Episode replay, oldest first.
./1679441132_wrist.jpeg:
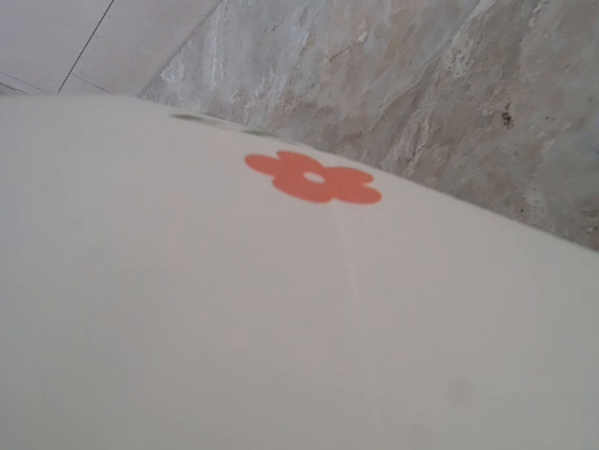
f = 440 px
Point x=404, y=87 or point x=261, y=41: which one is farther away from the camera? point x=261, y=41
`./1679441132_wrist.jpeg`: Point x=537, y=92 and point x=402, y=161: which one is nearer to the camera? point x=537, y=92
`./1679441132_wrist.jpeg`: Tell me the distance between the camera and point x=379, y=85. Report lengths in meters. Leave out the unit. 0.274
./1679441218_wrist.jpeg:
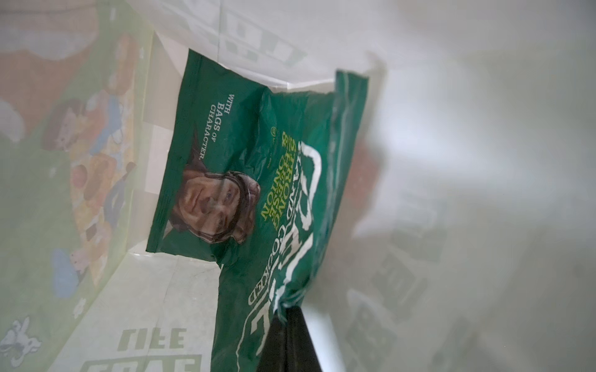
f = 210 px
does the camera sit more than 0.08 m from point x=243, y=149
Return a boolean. True
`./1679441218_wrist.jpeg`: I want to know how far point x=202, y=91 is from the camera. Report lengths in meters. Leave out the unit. 0.169
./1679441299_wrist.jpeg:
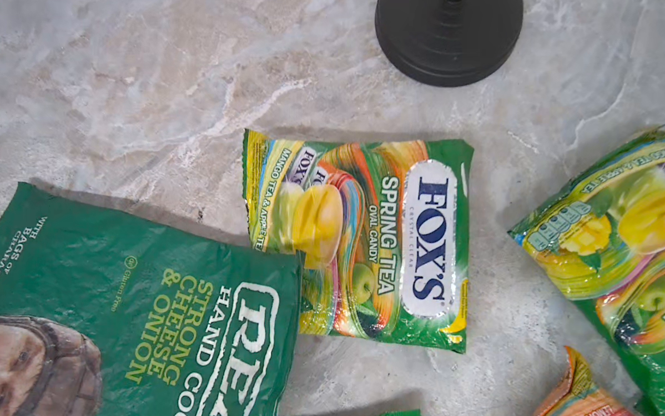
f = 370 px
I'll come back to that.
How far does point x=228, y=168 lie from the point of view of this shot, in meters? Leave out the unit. 0.298
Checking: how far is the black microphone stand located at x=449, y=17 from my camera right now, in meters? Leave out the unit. 0.306
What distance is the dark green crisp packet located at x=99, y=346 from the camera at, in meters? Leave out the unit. 0.242
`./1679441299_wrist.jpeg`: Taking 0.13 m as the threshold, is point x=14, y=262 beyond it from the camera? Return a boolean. True
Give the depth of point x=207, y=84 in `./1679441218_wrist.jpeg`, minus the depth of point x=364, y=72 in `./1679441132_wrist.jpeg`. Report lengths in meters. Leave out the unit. -0.120
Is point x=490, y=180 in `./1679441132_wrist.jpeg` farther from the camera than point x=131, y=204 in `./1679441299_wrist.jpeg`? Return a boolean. False
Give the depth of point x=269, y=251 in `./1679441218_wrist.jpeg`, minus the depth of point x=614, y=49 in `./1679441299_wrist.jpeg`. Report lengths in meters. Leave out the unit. -0.172
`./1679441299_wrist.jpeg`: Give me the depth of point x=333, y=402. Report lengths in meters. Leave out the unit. 0.241
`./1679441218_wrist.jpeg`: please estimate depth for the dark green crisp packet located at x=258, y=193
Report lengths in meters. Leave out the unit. 0.171
